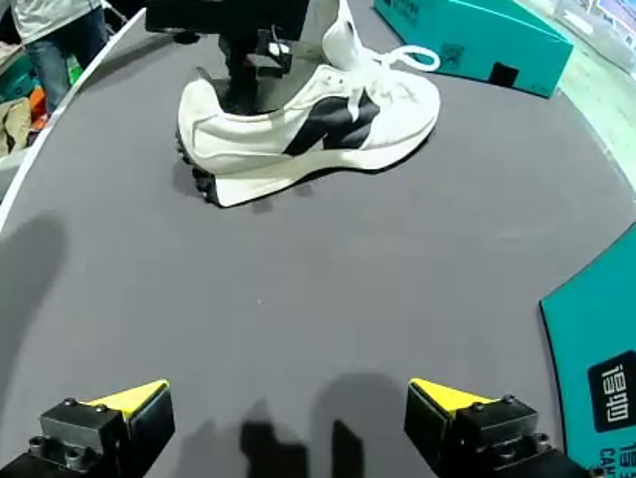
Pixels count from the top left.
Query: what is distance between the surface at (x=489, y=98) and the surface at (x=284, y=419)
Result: ~535 millimetres
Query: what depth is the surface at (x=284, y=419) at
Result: ~204 millimetres
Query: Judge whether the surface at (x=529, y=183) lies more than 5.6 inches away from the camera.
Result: Yes
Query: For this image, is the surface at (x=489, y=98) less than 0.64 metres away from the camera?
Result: Yes
